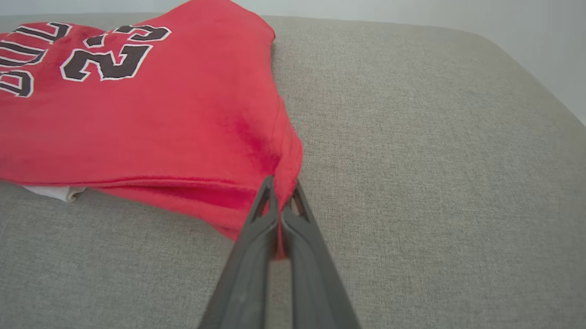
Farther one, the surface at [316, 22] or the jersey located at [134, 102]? The surface at [316, 22].
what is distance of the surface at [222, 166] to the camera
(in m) 0.161 metres.
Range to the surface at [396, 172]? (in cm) 18.8 centimetres.
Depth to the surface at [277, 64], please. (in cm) 27.6 centimetres.
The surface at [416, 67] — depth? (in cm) 29.3 centimetres.
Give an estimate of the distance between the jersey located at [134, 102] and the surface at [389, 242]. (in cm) 20.9 centimetres.
